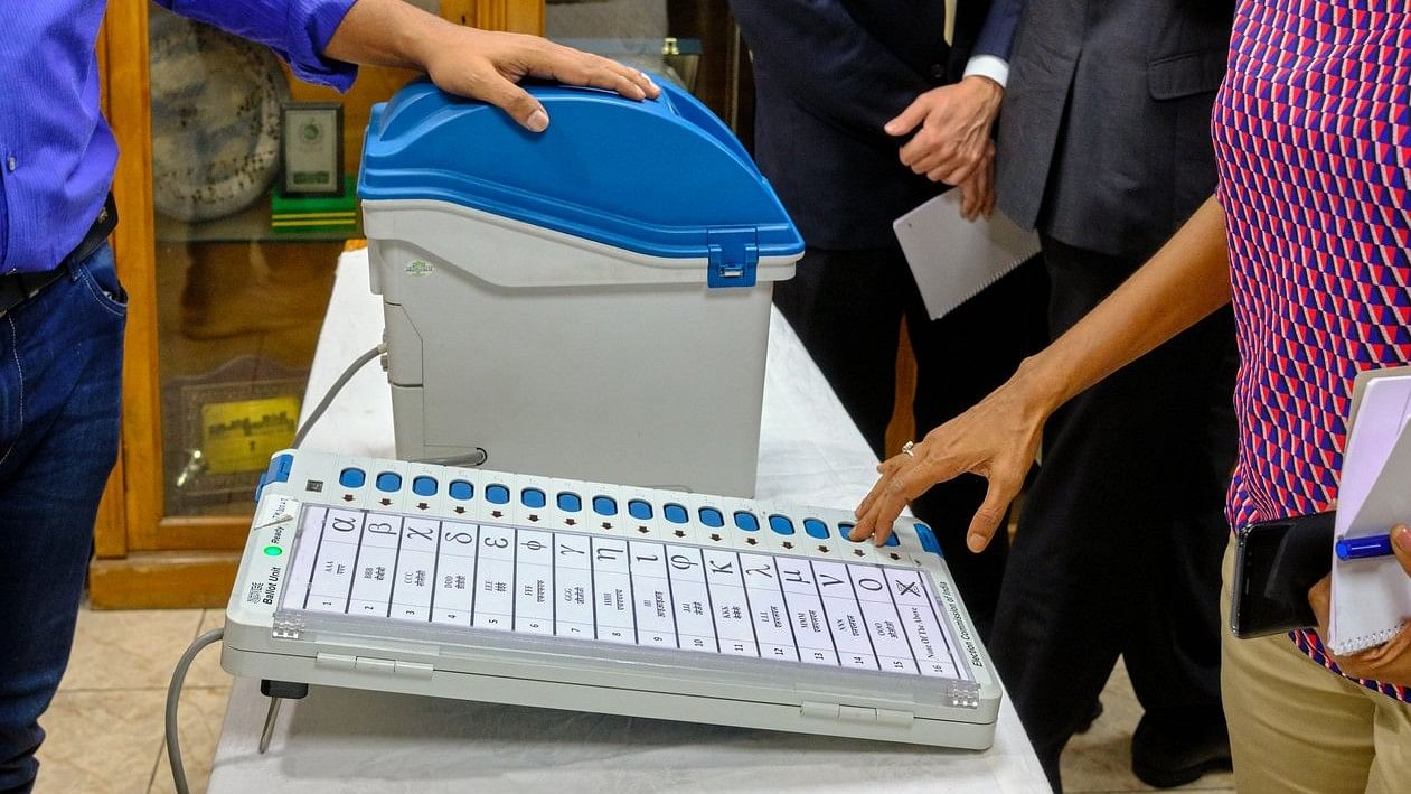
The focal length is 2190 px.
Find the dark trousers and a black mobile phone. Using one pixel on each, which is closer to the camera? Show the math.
Dark trousers: pixel (1120, 528), depth ≈ 228.6 cm
Black mobile phone: pixel (1279, 573), depth ≈ 142.9 cm
Depths: 142.9 < 228.6
Closer to the camera: black mobile phone
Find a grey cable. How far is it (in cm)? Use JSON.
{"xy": [335, 393], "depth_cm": 193.6}
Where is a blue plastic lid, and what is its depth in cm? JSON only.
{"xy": [579, 168], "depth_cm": 169.2}
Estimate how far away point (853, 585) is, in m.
1.58
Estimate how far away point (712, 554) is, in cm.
158.0
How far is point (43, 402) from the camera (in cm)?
181.5
